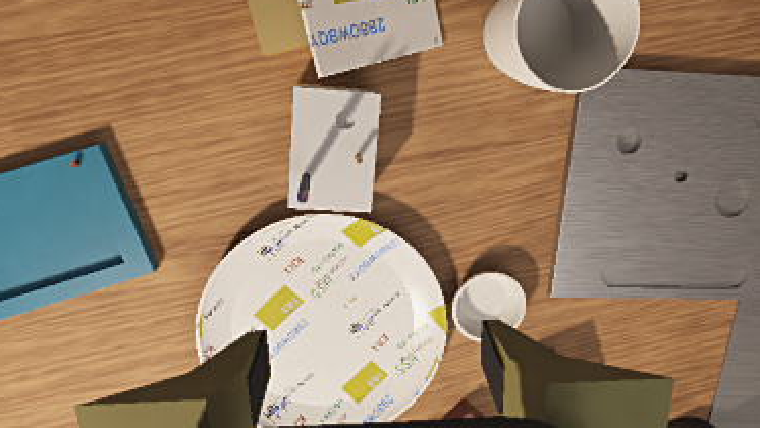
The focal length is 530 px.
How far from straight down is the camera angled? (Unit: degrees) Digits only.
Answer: 17
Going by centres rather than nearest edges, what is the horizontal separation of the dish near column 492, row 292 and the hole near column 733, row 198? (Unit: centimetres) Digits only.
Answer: 21.4
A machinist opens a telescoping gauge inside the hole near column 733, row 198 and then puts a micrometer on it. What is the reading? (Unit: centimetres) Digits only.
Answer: 3.1
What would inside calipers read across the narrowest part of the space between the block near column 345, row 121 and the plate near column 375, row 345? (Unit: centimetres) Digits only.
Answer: 1.1
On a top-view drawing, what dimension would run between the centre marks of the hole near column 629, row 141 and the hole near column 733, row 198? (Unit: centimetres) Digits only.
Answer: 10.4
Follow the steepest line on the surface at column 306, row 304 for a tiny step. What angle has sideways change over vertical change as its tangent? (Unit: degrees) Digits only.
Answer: 90
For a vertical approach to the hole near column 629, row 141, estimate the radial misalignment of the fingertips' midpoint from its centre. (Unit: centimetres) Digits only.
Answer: 21.7
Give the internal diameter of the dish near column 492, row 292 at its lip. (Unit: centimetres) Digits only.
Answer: 5.4
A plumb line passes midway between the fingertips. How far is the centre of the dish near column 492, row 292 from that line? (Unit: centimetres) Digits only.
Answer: 15.3
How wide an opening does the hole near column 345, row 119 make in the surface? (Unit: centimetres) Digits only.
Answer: 1.3
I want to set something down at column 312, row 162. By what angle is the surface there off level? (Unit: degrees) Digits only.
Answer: 1
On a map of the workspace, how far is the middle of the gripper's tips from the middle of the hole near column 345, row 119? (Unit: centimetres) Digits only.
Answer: 4.5
